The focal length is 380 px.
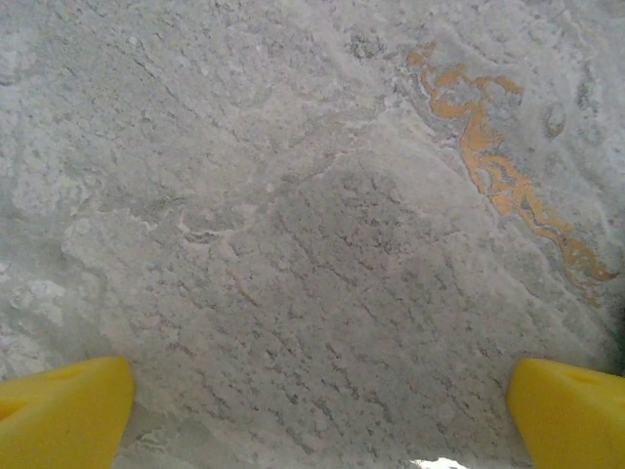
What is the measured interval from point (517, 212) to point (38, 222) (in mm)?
117

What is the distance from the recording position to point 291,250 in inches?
3.66

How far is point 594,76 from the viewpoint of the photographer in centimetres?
8.8

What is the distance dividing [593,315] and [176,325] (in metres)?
0.101

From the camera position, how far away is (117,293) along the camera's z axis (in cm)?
9.5

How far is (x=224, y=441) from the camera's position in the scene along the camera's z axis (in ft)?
0.316

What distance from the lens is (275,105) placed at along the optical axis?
0.091 m

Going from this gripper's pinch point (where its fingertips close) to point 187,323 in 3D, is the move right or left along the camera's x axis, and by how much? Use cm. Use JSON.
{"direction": "left", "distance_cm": 3.4}

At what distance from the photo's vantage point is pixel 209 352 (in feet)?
0.312

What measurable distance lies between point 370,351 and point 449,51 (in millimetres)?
74

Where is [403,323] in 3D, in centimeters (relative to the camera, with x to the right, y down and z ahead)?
(2.1, 2.1, 9.3)

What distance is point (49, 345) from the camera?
97 mm

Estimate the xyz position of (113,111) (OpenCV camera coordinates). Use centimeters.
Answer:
(-5.0, -3.0, 9.3)

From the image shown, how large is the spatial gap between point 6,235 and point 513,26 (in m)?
0.133

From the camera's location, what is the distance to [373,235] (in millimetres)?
92

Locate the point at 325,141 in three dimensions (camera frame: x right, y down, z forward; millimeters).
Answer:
(2, -22, 91)

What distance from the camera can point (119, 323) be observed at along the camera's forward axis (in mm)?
96

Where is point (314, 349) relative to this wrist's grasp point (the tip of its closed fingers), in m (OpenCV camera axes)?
(-0.002, -0.007, 0.001)

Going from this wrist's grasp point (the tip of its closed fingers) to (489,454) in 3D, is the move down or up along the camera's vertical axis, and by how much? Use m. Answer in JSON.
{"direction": "down", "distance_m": 0.019}

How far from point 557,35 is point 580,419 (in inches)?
3.24

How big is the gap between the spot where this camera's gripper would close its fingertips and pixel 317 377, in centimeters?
0.2
